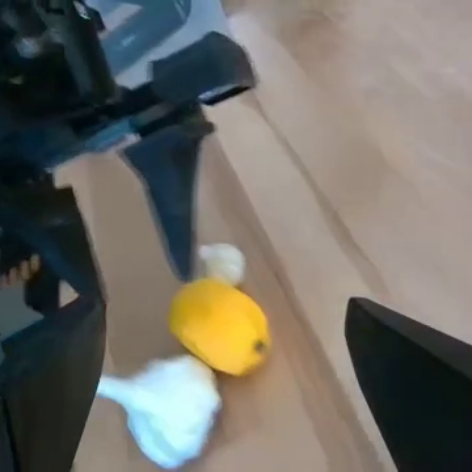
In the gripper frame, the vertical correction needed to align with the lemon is 68 mm down.
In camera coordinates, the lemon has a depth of 235 mm.
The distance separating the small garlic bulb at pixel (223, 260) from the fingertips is 172 mm.
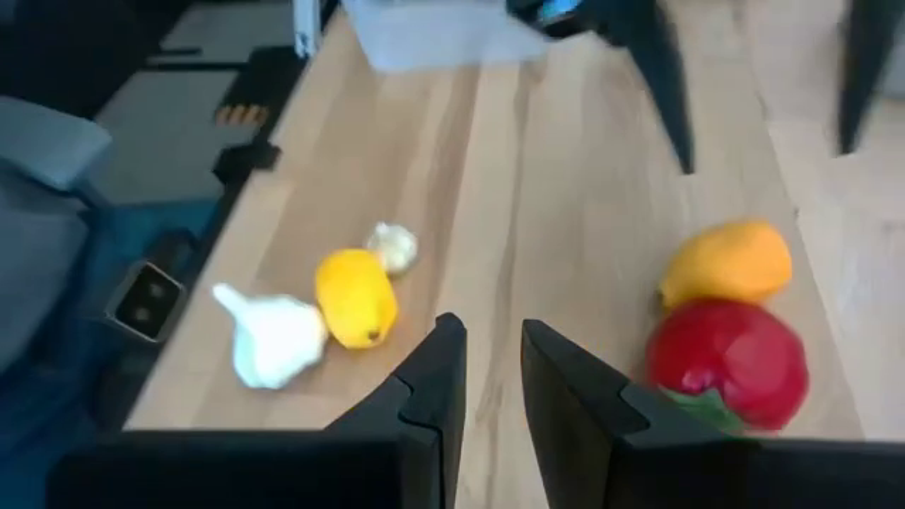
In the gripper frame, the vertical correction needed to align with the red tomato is 56 mm down.
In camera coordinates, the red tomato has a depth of 206 mm.
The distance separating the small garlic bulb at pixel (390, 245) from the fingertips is 208 mm.
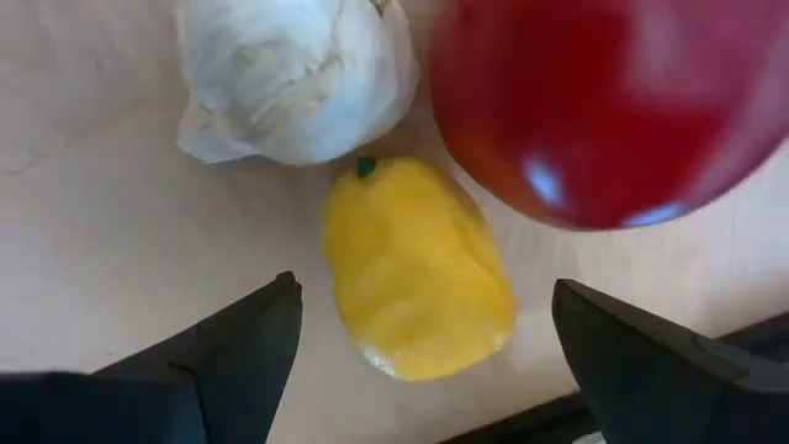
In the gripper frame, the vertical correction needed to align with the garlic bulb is 57 mm up.
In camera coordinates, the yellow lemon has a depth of 92 mm.
